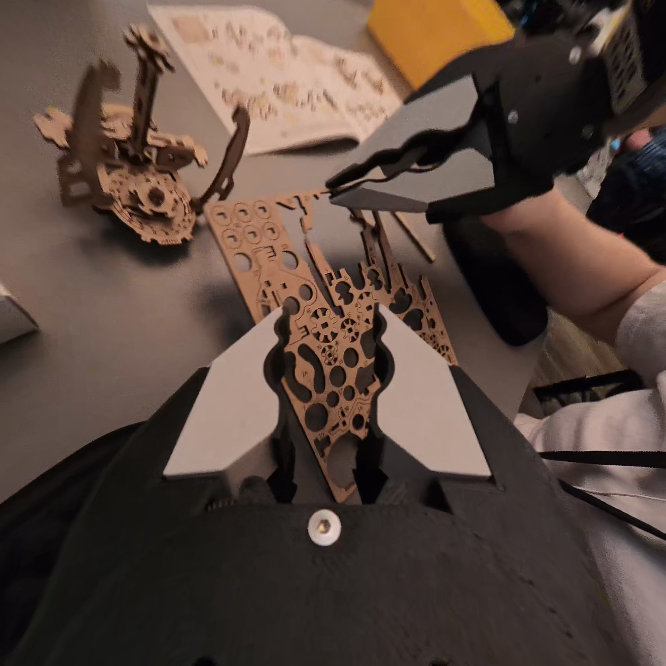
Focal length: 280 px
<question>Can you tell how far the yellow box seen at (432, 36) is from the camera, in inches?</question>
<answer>15.5 inches.</answer>
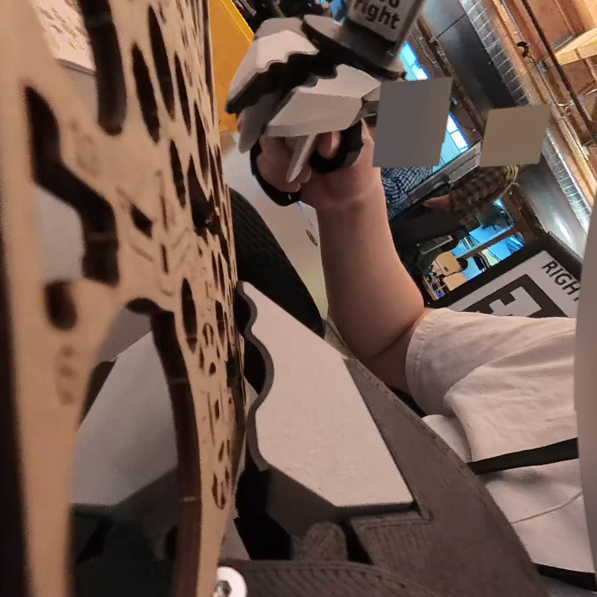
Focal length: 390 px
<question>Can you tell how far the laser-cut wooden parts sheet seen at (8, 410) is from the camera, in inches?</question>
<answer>1.0 inches.</answer>
